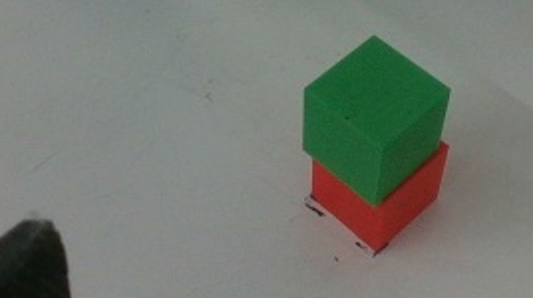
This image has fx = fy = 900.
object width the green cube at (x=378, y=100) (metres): 0.066
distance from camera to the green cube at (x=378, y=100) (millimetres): 417
